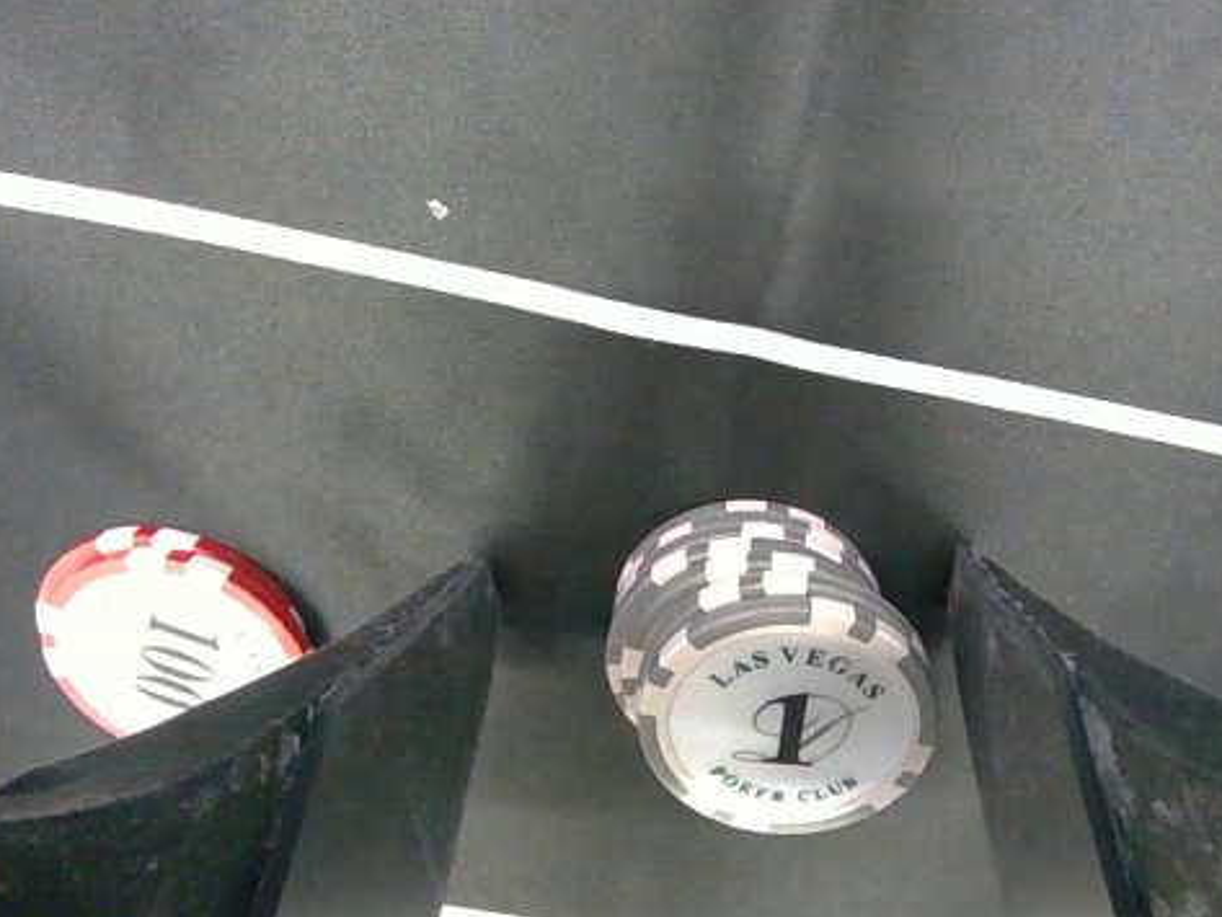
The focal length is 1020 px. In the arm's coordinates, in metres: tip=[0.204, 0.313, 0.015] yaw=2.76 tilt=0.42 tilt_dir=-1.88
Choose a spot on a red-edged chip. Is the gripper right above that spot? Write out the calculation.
Red-edged chip: at (156, 621)
Where the gripper would land: (722, 586)
Gap right in the picture ≈ -0.084 m
Gap up in the picture ≈ -0.003 m
Picture right, in the arm's axes = (cos(yaw), sin(yaw)) = (cos(2.76), sin(2.76)) = (-0.928, 0.372)
Picture up, in the arm's axes = (-sin(yaw), cos(yaw)) = (-0.372, -0.928)
Move = gap right · picture right + gap up · picture up = -0.084 · (-0.928, 0.372) + (-0.003) · (-0.372, -0.928) = (0.079, -0.028) m
New position = tip + move = (0.204, 0.313) + (0.079, -0.028) = (0.283, 0.285) m
Distance to move = √(0.079² + (-0.028)²) = 0.084 m
Lined up (within 0.02 m)? 0.084 ≥ 0.02, so no
